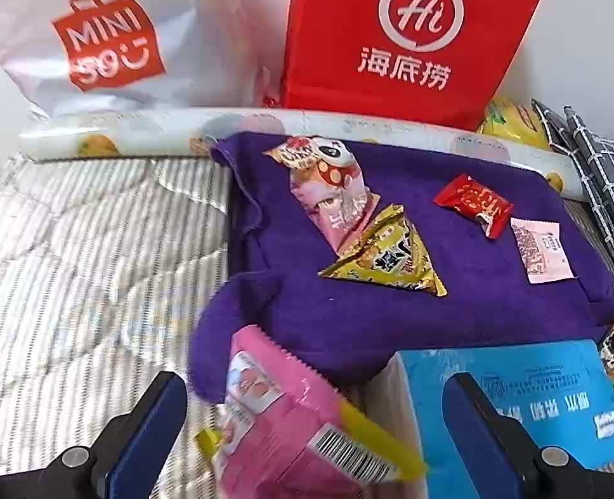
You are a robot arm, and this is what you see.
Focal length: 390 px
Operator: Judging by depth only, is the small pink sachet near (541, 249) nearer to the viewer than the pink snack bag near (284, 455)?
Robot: no
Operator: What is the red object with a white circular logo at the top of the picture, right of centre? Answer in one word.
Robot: Bag
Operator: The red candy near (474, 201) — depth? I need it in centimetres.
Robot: 32.9
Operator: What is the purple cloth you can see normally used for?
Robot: It looks like a towel, which is normally used for drying or wiping things.
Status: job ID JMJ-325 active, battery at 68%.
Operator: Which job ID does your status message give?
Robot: The job ID is JMJ-325.
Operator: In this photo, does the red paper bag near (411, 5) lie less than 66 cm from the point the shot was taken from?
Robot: yes
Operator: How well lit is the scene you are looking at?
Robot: The scene is brightly and fairly evenly lit, so the objects are easy to see.
